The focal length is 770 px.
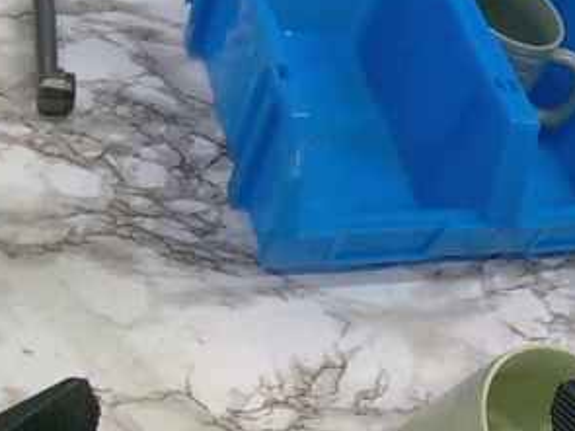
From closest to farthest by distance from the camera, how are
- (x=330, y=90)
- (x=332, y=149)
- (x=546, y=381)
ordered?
(x=546, y=381) < (x=332, y=149) < (x=330, y=90)

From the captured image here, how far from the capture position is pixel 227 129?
519 millimetres

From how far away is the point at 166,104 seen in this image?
53.3 cm

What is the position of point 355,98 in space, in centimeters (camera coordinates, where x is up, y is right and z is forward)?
(8.7, 5.3, 58.8)

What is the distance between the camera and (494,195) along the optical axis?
0.467 m

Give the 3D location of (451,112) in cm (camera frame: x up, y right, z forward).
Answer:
(6.7, 10.8, 50.4)

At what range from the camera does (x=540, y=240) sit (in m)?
0.517

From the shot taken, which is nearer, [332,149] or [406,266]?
[406,266]

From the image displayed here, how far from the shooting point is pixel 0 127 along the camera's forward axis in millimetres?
481

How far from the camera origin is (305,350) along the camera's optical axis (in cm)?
44.7

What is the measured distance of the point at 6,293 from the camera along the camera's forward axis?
416 mm

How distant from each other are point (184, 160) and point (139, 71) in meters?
0.079

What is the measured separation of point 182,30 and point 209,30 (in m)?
0.048

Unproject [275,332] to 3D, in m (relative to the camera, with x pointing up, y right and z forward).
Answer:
(-0.069, -0.006, 0.448)

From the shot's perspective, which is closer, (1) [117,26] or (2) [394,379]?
(2) [394,379]

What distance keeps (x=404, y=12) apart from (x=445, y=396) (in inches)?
11.87

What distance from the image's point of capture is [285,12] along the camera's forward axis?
1.951ft

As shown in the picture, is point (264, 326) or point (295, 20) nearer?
point (264, 326)

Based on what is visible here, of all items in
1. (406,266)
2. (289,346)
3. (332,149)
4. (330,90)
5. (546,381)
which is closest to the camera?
(546,381)

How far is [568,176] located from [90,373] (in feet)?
1.336

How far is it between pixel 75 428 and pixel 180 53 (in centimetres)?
45.2

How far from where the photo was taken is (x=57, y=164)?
0.475 m

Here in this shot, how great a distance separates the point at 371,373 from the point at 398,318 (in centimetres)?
4.7
